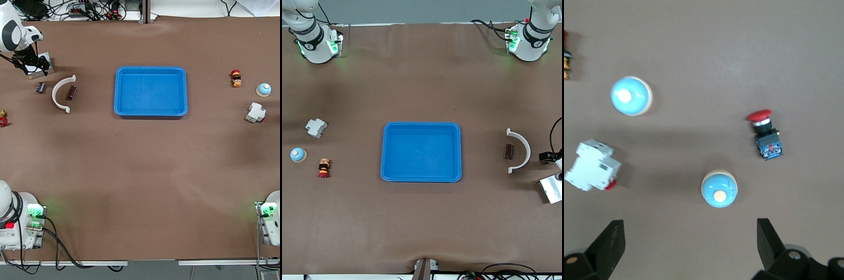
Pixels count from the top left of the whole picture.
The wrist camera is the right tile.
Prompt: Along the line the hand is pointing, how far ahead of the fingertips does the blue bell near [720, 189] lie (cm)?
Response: 20.4 centimeters

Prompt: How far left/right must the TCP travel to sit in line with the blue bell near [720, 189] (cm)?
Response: 3.7 centimeters to the right

